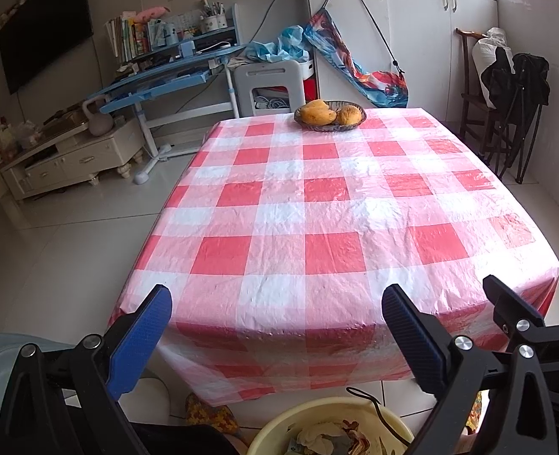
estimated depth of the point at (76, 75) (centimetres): 122.1
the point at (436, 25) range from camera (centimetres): 89.8
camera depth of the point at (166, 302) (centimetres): 10.4
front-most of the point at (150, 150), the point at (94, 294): point at (94, 294)
